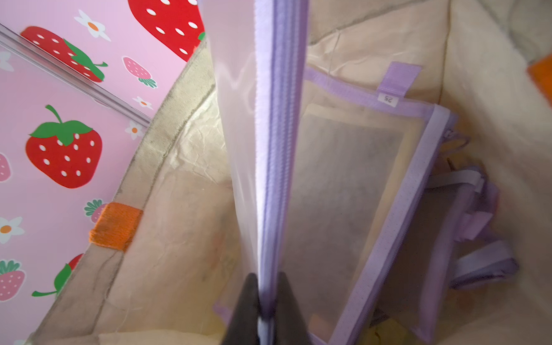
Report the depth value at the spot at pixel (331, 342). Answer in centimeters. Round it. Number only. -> 15
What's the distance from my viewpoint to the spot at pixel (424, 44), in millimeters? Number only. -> 123
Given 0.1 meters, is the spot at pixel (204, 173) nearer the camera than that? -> no
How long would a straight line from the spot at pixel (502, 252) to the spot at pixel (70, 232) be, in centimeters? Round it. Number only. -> 90
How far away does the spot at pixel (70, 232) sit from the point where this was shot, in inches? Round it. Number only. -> 24
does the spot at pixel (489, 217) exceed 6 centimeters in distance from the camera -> yes
